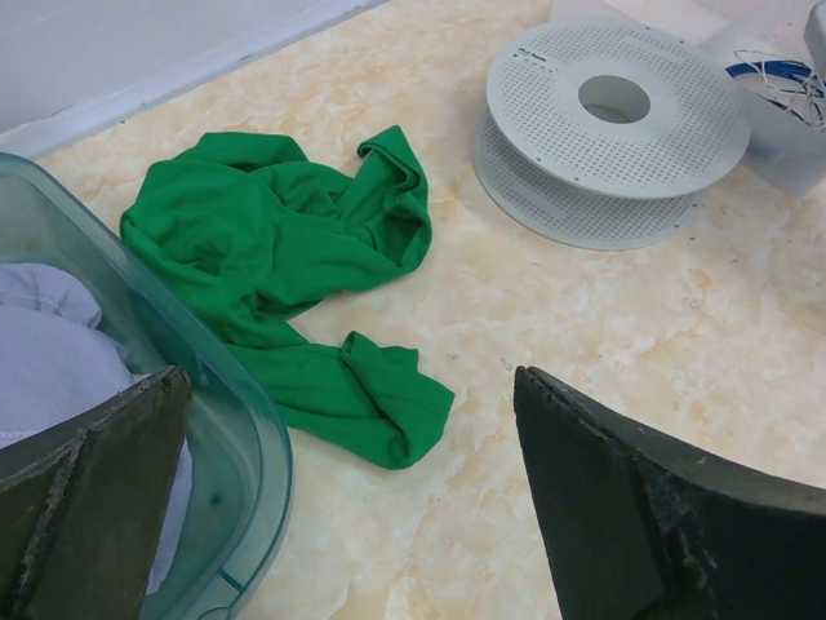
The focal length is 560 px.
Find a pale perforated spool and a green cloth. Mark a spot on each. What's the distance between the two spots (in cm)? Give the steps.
Pale perforated spool: at (653, 158), depth ≈ 39.9 cm
Green cloth: at (262, 231), depth ≈ 38.8 cm
Gap across the image ≈ 28.5 cm
Depth gap = 39.9 − 38.8 = 1.1 cm
Total distance = √(gap across the image² + depth gap²) = √(28.5² + 1.1²) = 28.5 cm
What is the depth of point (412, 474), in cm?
36.0
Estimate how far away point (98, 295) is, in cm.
39.1
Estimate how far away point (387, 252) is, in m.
0.43
